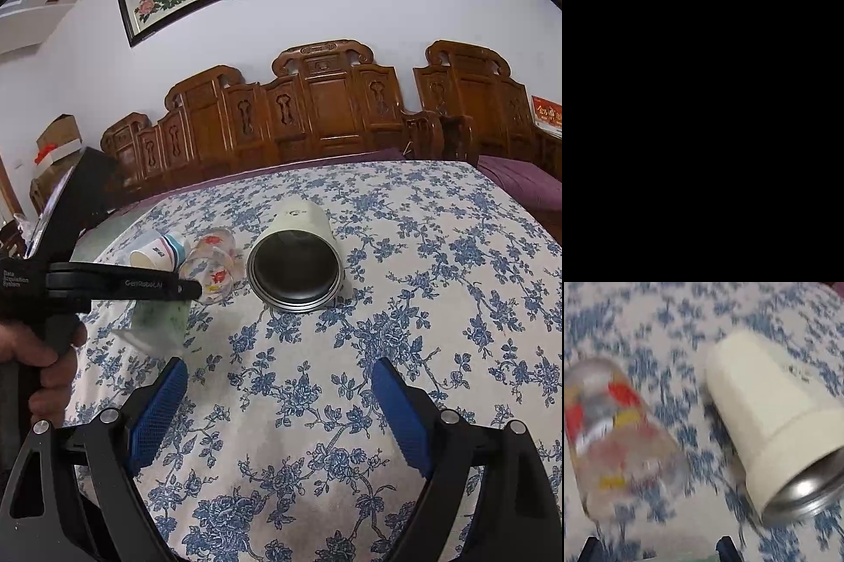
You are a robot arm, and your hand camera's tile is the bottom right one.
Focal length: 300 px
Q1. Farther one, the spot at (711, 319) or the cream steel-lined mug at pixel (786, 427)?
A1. the spot at (711, 319)

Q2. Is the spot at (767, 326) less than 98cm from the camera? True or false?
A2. true

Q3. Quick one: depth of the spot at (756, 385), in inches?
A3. 7.6in

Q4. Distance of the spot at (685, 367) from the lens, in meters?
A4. 0.297m

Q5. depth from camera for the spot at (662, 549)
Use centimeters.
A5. 17.2cm

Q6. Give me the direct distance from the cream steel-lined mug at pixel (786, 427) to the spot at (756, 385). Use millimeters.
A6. 43mm

